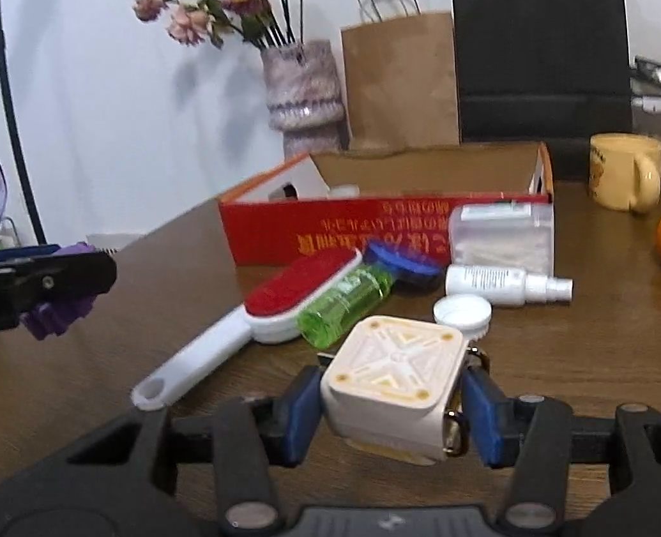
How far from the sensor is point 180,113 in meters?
1.03

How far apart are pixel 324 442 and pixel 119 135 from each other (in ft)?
3.76

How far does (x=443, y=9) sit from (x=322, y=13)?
226mm

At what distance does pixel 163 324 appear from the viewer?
0.41 metres

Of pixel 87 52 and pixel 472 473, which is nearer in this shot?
pixel 472 473

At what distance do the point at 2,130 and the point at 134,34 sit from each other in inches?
35.22

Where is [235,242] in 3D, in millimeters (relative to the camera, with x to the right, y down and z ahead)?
(-101, -27, 496)

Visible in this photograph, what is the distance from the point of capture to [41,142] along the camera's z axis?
52.27 inches

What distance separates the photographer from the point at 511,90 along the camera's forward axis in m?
0.61

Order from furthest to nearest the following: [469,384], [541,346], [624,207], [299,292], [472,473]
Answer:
[624,207] > [299,292] > [541,346] > [472,473] > [469,384]

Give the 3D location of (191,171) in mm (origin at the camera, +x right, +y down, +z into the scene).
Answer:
(-335, -227, 1083)

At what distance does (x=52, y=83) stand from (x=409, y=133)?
1.15 metres

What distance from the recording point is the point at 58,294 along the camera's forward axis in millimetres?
158

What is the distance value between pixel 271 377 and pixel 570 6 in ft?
1.95

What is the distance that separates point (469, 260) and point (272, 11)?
57.0cm

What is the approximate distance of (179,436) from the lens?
0.298ft

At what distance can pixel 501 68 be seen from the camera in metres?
0.60

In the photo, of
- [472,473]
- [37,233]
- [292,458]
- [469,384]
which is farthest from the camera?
[37,233]

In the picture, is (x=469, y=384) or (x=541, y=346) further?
(x=541, y=346)

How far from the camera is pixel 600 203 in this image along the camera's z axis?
509 millimetres

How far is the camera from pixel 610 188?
1.598 feet

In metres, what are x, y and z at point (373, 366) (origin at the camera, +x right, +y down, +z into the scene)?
(0.012, 0.029, 0.138)

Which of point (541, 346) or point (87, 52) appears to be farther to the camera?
point (87, 52)
